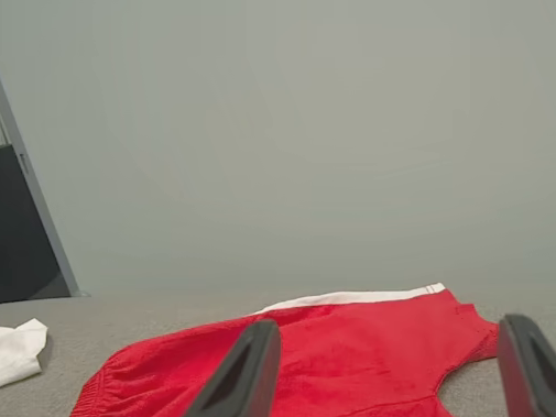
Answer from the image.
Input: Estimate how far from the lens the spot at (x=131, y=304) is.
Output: 60.4 cm
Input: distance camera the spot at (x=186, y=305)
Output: 56.0 cm
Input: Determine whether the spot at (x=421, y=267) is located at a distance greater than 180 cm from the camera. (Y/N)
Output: N
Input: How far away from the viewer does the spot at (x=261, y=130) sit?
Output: 83.3 cm
